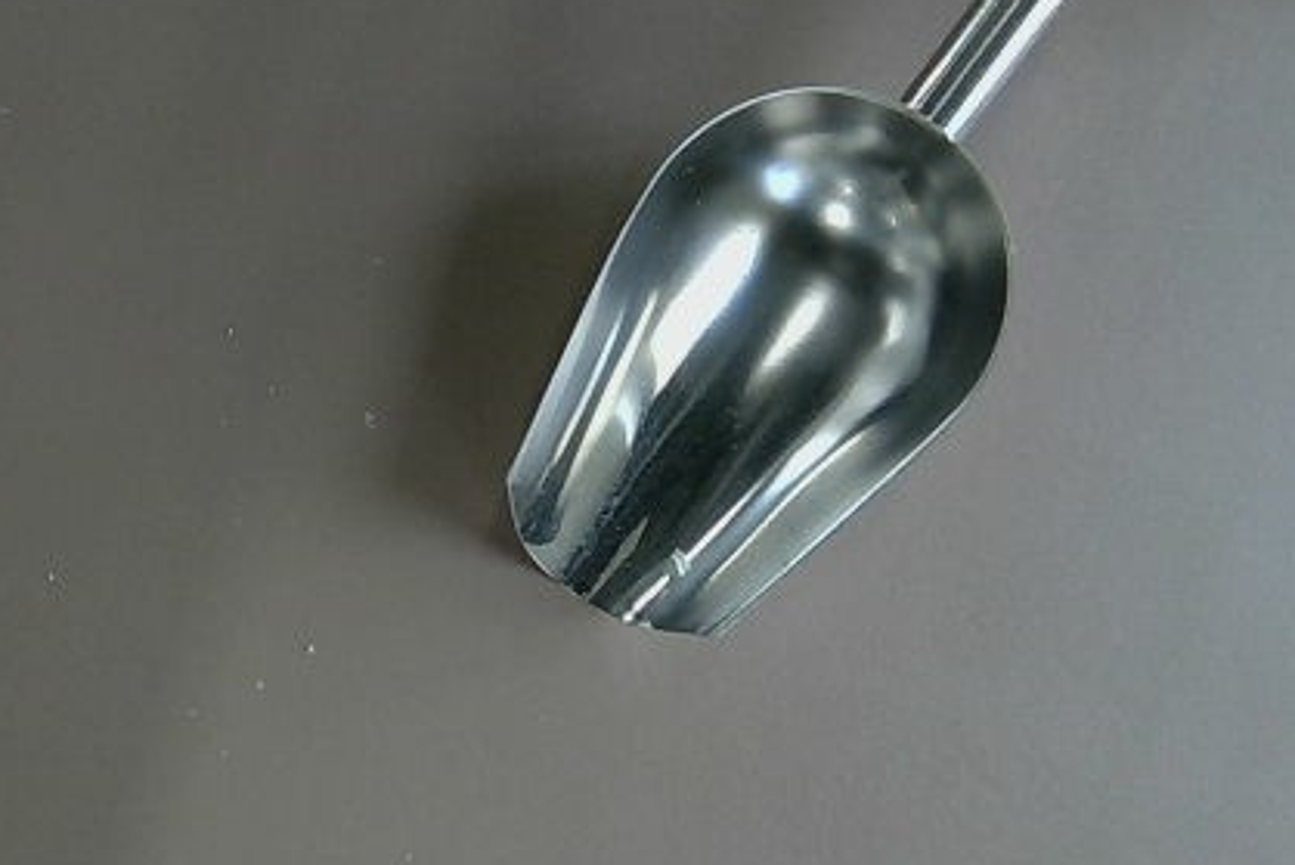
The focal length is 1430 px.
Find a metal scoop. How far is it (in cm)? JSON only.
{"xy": [794, 314], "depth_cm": 37.0}
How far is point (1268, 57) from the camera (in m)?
0.406
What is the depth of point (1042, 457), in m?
0.398
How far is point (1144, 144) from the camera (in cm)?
40.3
